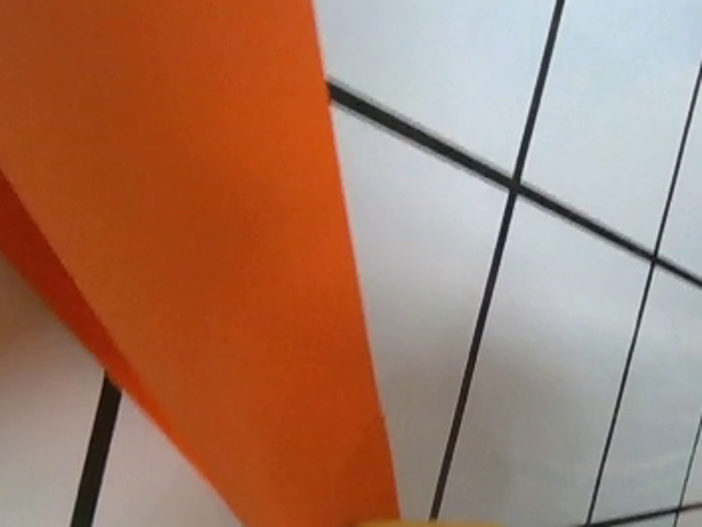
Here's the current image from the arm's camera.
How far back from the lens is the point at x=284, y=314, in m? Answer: 0.151 m
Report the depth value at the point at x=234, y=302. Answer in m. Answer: 0.142 m
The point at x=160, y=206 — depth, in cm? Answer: 12.9 cm
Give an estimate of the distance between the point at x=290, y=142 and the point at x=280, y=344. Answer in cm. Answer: 3.8 cm
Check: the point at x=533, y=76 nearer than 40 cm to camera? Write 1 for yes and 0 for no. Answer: 1
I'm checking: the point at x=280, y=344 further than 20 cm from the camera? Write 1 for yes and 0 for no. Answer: 0
